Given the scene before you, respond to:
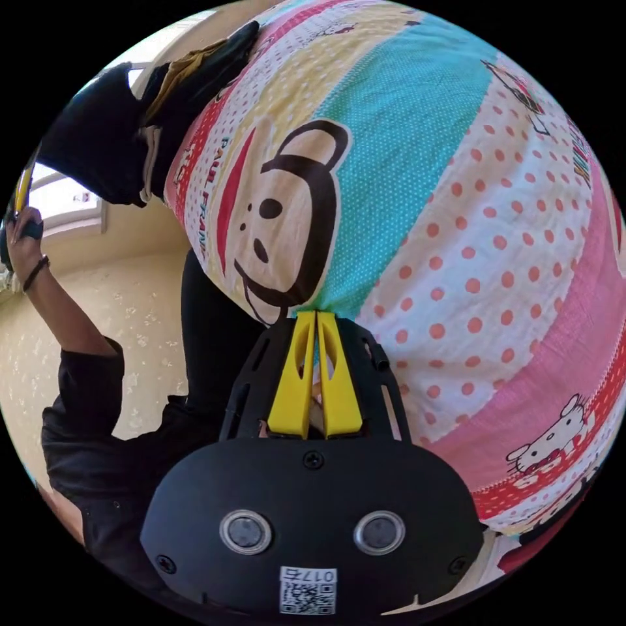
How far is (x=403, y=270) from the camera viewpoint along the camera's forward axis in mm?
91

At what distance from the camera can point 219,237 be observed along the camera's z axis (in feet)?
0.626

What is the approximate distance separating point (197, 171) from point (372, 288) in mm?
309

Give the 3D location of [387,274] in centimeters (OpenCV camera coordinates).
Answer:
(4.2, -2.6, 9.9)

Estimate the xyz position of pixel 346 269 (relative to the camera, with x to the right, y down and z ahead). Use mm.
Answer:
(21, -32, 113)

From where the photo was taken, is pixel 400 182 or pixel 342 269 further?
pixel 342 269

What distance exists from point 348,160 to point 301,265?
0.262 feet

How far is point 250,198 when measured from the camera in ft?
0.466

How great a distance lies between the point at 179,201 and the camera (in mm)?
253

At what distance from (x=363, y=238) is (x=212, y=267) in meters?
0.220

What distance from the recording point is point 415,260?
3.37 inches

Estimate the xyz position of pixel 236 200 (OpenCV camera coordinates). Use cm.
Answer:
(-8.0, -12.1, 15.3)

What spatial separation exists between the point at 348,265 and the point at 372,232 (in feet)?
0.083

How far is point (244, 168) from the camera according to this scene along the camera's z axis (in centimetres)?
13.4

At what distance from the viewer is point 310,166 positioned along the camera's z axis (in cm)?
10.0

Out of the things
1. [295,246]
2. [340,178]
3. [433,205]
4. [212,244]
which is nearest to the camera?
[433,205]

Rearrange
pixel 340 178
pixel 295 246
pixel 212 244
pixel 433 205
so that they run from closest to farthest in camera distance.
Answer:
pixel 433 205 < pixel 340 178 < pixel 295 246 < pixel 212 244

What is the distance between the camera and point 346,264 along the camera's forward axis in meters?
0.112

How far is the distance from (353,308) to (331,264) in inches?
1.31

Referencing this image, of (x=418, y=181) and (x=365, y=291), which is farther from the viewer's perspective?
(x=365, y=291)

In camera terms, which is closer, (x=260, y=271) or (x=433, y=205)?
(x=433, y=205)

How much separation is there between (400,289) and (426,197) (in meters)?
0.053

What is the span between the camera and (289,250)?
135mm
